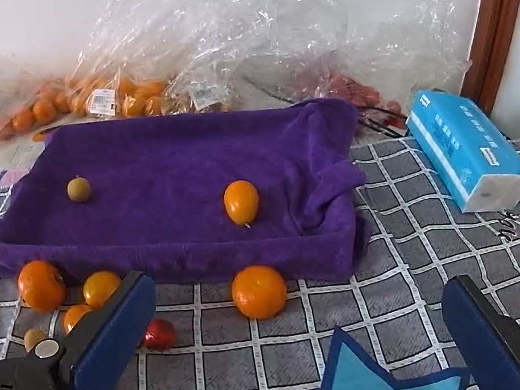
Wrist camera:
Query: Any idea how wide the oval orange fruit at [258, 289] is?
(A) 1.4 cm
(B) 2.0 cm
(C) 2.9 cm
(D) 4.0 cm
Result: D
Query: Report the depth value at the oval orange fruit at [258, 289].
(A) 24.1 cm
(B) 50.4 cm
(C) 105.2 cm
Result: A
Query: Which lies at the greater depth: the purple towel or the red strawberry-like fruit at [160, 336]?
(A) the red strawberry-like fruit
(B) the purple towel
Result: B
